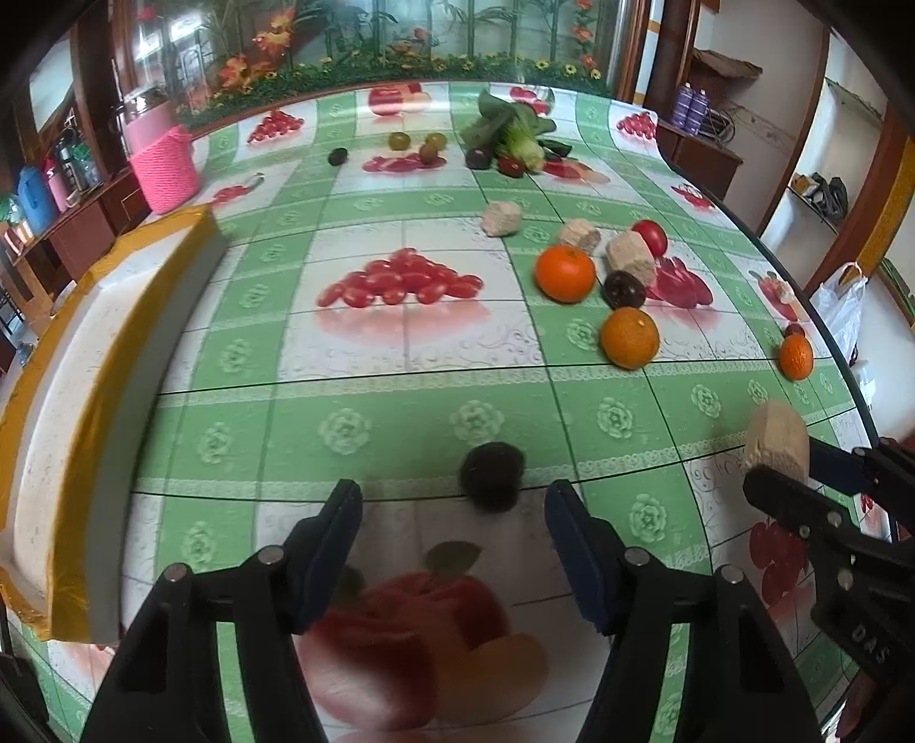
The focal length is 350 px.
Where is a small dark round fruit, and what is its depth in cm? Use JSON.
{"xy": [490, 473], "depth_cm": 11.9}
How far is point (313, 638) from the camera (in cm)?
9.8
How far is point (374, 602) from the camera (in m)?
0.108
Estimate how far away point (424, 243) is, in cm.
21.8
